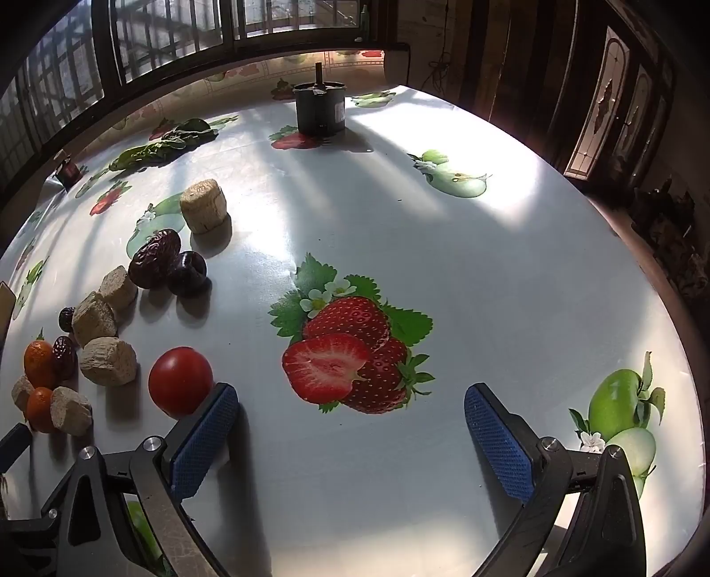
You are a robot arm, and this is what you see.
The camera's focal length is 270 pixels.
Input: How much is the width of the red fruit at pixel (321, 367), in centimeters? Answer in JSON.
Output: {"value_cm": 3.8}
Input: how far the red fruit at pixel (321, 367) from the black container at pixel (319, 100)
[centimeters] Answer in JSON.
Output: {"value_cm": 27.6}
